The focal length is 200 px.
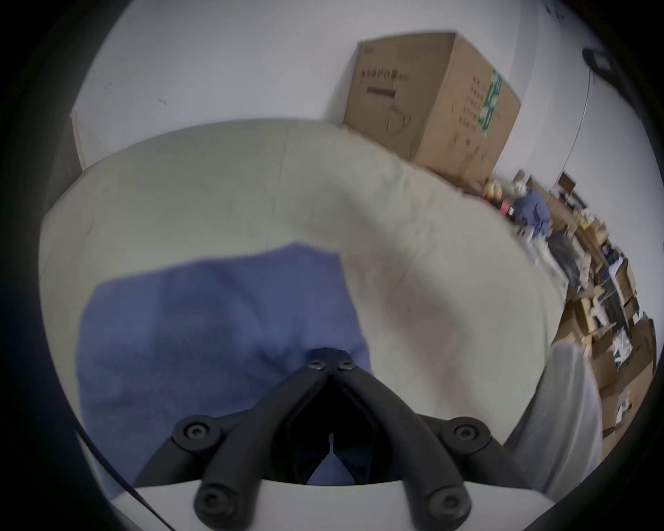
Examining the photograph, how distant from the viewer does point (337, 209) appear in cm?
26.8

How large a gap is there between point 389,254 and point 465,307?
11.7 centimetres

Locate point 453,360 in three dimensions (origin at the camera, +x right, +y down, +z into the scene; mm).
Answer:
(119, 93, 155)

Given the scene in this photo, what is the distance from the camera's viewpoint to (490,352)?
0.165 meters

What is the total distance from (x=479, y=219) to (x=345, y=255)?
1.331 feet

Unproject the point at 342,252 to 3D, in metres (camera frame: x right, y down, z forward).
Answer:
(0.011, -0.015, 0.214)

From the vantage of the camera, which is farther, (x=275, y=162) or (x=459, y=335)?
(x=275, y=162)

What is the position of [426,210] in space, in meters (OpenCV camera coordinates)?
(0.175, -0.105, 0.332)

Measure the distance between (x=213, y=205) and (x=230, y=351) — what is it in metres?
0.199

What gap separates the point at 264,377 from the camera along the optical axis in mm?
117

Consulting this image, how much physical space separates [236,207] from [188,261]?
100mm

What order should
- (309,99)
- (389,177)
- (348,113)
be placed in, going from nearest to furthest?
1. (389,177)
2. (309,99)
3. (348,113)

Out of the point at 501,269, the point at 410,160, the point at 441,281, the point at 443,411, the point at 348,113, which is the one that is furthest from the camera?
the point at 348,113

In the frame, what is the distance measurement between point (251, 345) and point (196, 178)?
31.3cm

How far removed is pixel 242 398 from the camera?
104mm

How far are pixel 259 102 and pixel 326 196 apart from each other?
838 mm

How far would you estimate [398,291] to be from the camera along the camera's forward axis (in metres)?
0.197

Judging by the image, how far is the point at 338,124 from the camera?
32.13 inches

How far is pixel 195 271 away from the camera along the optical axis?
0.507 feet

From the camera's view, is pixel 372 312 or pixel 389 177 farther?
pixel 389 177

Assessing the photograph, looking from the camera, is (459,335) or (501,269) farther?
(501,269)

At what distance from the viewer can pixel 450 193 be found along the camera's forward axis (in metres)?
0.448

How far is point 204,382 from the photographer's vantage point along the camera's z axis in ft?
0.337
